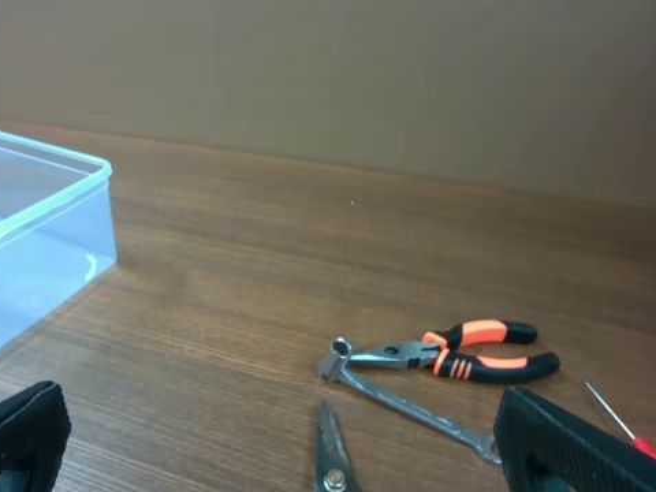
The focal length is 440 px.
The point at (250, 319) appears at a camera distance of 36 centimetres.
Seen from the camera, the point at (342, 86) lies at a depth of 57 centimetres.
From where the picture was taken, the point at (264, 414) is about 29 centimetres away.
